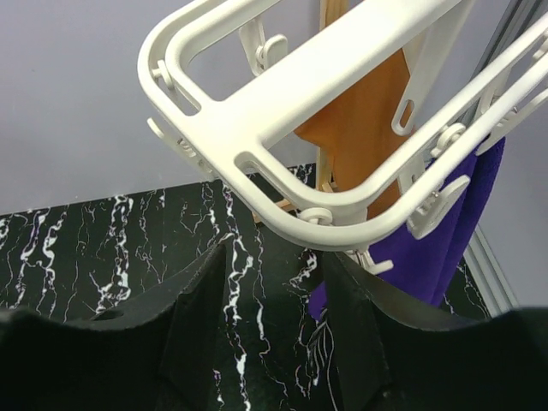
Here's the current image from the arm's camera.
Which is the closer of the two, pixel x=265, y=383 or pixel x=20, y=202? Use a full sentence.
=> Comparing pixel x=265, y=383 and pixel x=20, y=202, the smaller distance from the camera belongs to pixel x=265, y=383.
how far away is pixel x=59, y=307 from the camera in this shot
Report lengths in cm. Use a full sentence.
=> The camera's distance to pixel x=59, y=307 comes out to 56.0 cm.
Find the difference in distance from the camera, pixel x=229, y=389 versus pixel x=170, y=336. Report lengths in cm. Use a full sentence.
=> Relative to pixel x=170, y=336, pixel x=229, y=389 is further back by 40.5 cm.
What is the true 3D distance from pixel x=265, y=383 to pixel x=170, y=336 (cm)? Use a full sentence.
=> As the crow flies, pixel x=265, y=383 to pixel x=170, y=336 is 46.3 cm.
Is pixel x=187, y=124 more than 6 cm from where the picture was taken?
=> yes
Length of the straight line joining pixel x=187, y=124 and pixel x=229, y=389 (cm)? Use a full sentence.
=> Pixel x=187, y=124 and pixel x=229, y=389 sit about 45.9 cm from each other.
